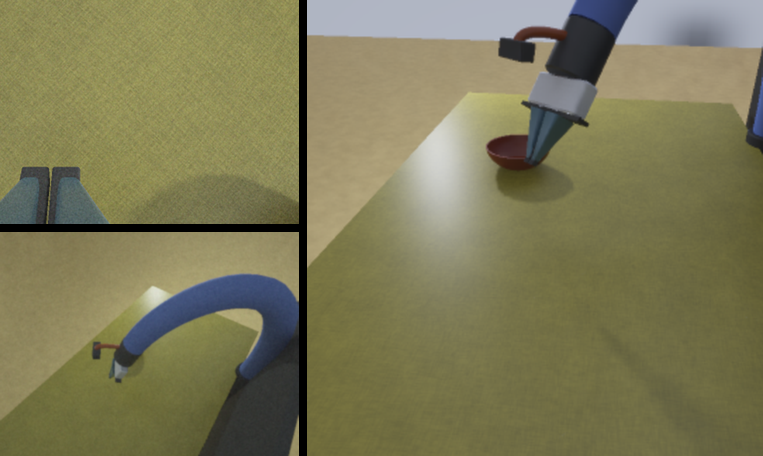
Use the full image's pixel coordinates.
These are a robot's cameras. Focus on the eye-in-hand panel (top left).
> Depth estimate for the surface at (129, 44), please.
Looks like 220 millimeters.
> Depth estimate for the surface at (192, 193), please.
Looks like 215 millimeters.
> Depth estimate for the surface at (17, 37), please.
Looks like 213 millimeters.
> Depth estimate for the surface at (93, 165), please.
Looks like 210 millimeters.
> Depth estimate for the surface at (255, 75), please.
Looks like 228 millimeters.
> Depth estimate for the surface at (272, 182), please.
Looks like 222 millimeters.
